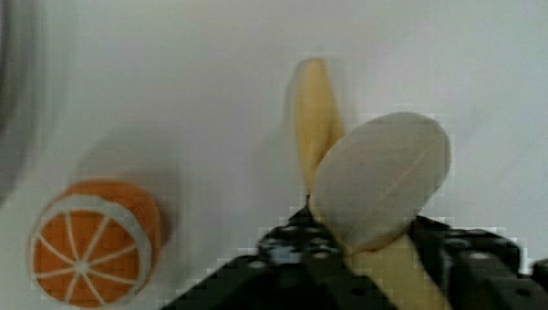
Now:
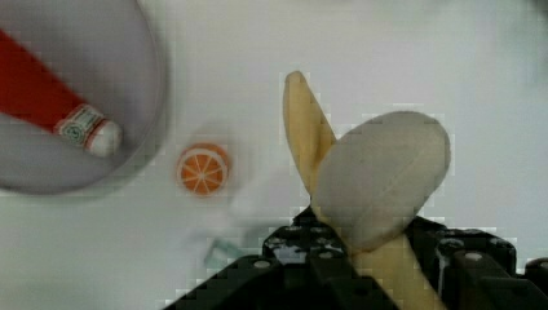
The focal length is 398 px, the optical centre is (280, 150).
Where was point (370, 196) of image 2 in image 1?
moved
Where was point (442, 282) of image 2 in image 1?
on the gripper
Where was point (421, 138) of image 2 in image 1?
moved
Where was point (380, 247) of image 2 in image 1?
moved
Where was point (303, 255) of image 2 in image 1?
on the gripper
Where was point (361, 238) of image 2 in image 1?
moved
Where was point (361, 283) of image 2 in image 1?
on the gripper
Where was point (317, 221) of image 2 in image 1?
on the gripper
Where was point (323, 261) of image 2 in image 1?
on the gripper
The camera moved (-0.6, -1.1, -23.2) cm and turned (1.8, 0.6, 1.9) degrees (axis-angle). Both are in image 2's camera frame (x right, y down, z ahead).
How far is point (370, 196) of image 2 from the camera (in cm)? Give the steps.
Match in image 1: it moved, so can't triangulate
Depth ≈ 14.8 cm
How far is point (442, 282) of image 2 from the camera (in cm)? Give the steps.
Match in image 1: it moves with the camera, so can't triangulate
Depth ≈ 12.4 cm
